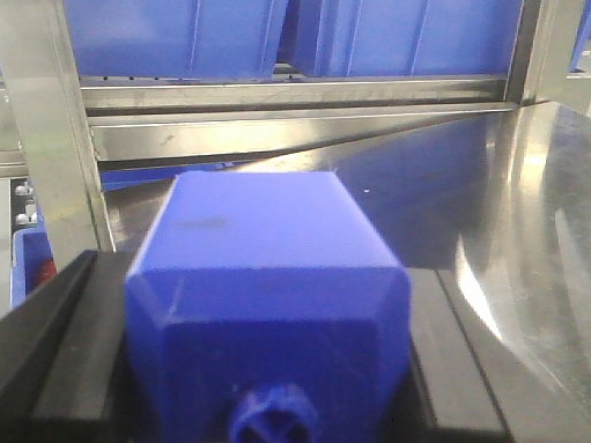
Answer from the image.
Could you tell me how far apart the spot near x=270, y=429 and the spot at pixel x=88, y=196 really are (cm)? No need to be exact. 54
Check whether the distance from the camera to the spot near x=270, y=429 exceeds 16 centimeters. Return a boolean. False
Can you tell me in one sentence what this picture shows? A blue, blocky object with dark gripper parts beside it sits in front of a shiny metal surface, with metal rails and blue bin-like shapes behind.
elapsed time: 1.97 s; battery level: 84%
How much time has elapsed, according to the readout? The elapsed time is 1.97 s.
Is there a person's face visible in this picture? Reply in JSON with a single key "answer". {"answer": "no"}
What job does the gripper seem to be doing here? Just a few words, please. Possibly handling a blue object.
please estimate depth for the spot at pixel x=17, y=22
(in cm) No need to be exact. 47
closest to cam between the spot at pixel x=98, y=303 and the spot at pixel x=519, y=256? spot at pixel x=98, y=303
